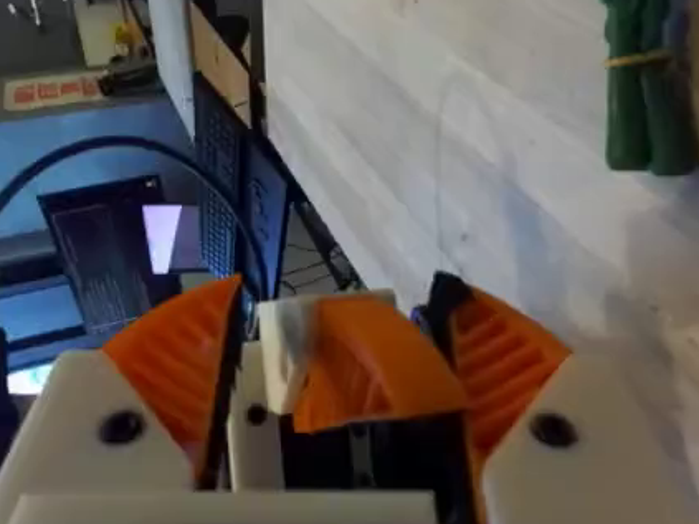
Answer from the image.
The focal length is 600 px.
**Question:** how far between point x=185, y=80 and point x=549, y=100
(A) 212 centimetres
(B) 447 centimetres
**Answer:** A

**Question:** Point x=210, y=212 is how far from point x=252, y=481?
(A) 190 centimetres
(B) 26 centimetres
(C) 98 centimetres
(D) 51 centimetres
**Answer:** C

**Question:** Please tell me the depth of point x=252, y=481 as seen from the camera.
(A) 7 centimetres
(B) 22 centimetres
(C) 15 centimetres
(D) 11 centimetres
**Answer:** B

**Question:** What's the distance to point x=534, y=70 from the camera position?
(A) 58 centimetres
(B) 32 centimetres
(C) 107 centimetres
**Answer:** B

**Question:** What's the depth of point x=549, y=100 in this frame?
(A) 19 centimetres
(B) 31 centimetres
**Answer:** B

